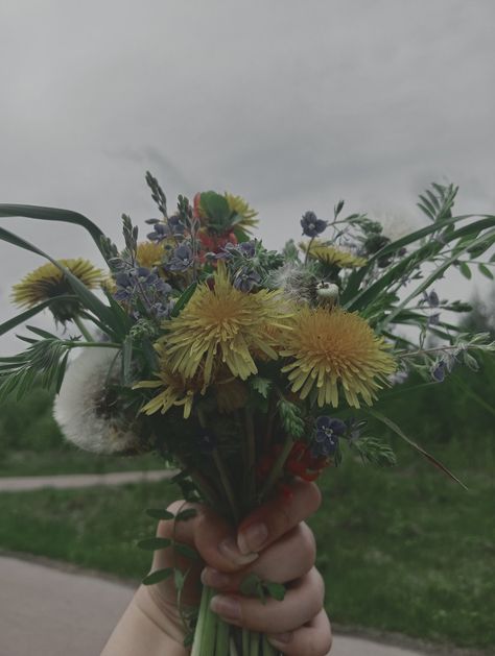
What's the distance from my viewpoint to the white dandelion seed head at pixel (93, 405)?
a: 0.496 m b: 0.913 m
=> a
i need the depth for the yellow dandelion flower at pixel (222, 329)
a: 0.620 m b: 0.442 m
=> b
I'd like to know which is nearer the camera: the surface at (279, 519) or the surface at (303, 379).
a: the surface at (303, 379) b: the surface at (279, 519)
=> a
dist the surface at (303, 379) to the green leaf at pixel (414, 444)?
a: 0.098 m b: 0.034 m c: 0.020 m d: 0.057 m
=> d
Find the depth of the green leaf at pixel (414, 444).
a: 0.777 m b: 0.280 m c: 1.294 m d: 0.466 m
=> d
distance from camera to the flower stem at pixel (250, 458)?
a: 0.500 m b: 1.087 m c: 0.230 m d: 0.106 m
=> a
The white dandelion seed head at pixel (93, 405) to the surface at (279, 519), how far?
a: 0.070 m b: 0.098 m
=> b
